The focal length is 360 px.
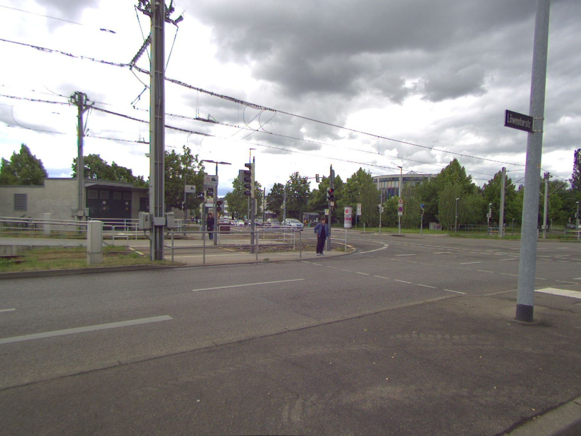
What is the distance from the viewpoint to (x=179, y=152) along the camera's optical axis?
103 ft

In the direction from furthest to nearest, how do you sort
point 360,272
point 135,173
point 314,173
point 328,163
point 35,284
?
point 135,173 > point 314,173 > point 328,163 > point 360,272 > point 35,284

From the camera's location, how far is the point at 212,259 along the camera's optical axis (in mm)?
11282

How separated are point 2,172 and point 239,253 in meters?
38.0

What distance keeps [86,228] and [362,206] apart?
56.6m

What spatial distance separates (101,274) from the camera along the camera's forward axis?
856 centimetres

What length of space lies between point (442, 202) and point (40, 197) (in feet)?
172

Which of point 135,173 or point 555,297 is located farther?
point 135,173

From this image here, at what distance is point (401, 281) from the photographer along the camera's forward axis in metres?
8.76

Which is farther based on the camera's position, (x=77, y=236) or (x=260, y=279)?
(x=77, y=236)

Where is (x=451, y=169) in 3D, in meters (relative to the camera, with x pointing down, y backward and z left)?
(-8.74, -68.61, -29.85)

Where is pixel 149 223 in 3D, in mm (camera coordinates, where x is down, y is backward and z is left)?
(174, -10937, 4419)

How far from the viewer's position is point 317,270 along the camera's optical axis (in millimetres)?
10185

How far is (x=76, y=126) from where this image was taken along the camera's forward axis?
21253mm

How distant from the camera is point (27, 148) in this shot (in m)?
40.0

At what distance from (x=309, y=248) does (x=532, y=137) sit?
12119mm

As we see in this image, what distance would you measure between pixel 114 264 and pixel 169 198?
74.4ft

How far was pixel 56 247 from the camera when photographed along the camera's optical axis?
43.7 ft

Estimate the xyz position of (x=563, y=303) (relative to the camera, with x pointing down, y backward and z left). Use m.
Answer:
(1.47, -6.68, -4.87)

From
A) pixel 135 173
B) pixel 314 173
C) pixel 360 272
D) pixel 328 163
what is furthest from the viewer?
pixel 135 173

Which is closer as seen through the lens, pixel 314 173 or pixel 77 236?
pixel 77 236

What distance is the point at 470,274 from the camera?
33.0ft

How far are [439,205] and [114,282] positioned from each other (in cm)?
5605
